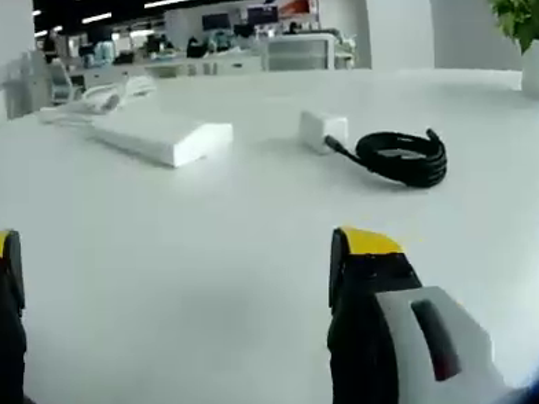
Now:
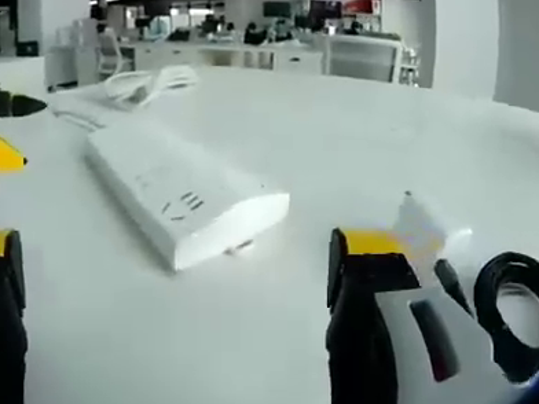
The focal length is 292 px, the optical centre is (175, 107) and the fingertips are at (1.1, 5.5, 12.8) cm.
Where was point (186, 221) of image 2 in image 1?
[174, 137]
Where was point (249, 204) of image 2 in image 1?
[209, 127]
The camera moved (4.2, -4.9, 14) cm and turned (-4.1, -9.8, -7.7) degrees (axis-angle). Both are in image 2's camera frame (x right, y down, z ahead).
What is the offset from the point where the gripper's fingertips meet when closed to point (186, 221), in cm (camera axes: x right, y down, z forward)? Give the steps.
In image 1: (174, 137)
Lens distortion: too large to triangulate
Depth ≈ 15.1 cm
Right of the camera ≈ 0.6 cm
Down from the camera ≈ 6.3 cm
Offset = (right, down, depth) − fingertips = (0.6, 6.3, 15.1) − (1.1, 5.5, 12.8) = (-0.5, 0.8, 2.3) cm
Between the fingers? no
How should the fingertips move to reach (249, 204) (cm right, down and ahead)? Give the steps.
In image 1: (209, 127)
Lens distortion: small
Without the rotation = (209, 127) rotated by (4.1, 9.8, 7.7) degrees = (259, 114)
Parallax in y = 114 − 204 = -90 px
Pixels from centre = 114 − 107 = 7 px
Depth = (focal length × move down − pixels from centre × move ahead) / parallax = (292 × (-4.9) − 7 × 14) / (-90) = (-1430.8 − 98) / (-90) = -1528.8 / (-90) = 17.0 cm
Right of the camera ≈ 4.6 cm
Down from the camera ≈ 6.0 cm
Offset = (right, down, depth) − fingertips = (4.6, 6.0, 17.0) − (1.1, 5.5, 12.8) = (3.5, 0.5, 4.2) cm
Between the fingers? no
